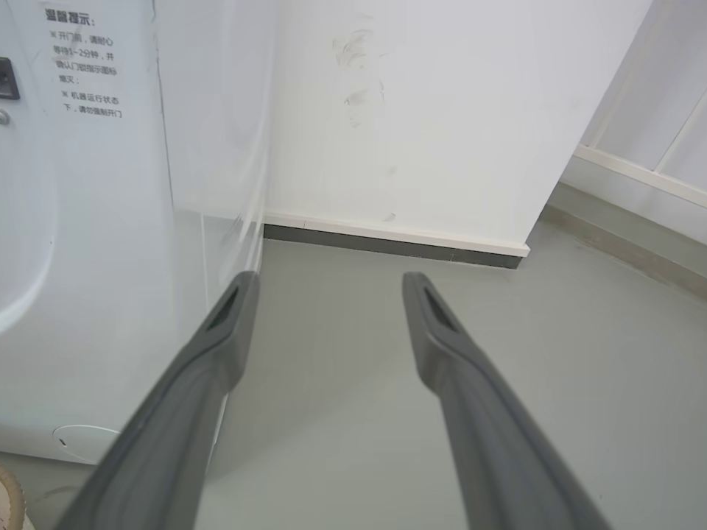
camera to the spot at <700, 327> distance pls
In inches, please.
Roughly 37.4in

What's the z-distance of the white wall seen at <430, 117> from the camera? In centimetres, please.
Roughly 79.2cm

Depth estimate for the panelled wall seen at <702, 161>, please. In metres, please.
Roughly 1.201m

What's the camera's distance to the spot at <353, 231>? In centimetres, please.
Roughly 93.3cm

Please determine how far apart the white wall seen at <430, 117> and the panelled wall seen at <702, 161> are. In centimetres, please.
Roughly 104.7cm

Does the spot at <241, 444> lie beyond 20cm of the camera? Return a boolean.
True

